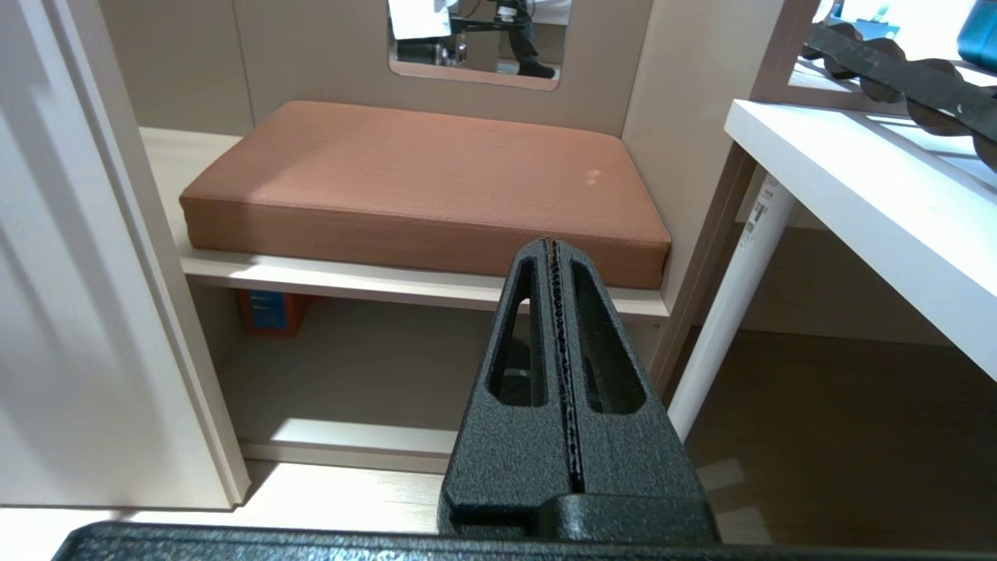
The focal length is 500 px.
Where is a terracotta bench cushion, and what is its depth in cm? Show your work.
Location: (421, 178)
Edge pixels: (205, 170), (657, 212)
Apparent span = sqrt((657 - 205)**2 + (212 - 170)**2) = 454 px
Real span ~ 65.6 cm
Distance = focal length * real span / apparent span = 500 * 65.6 / 454 = 72.2 cm
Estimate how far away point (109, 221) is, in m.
0.528
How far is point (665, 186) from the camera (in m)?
0.755
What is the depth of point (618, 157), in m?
0.912
